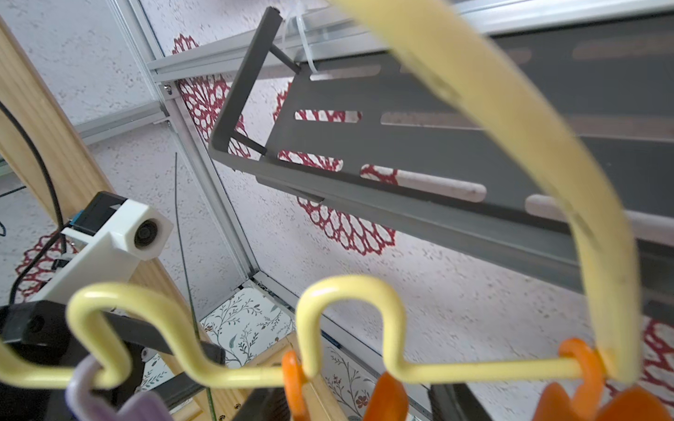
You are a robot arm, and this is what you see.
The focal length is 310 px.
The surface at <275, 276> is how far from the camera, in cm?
70.0 centimeters
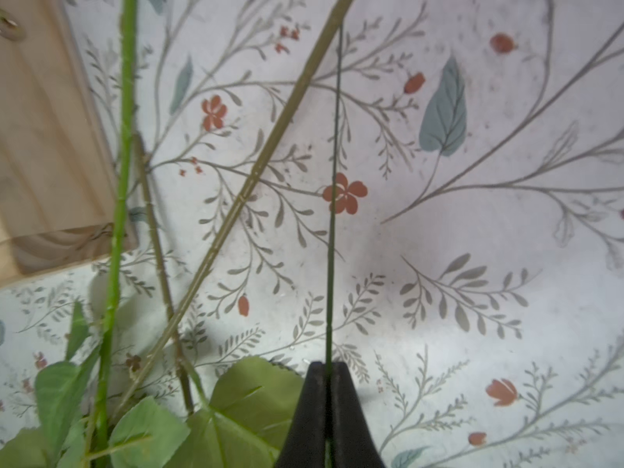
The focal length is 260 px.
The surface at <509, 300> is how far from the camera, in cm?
10.2 centimeters
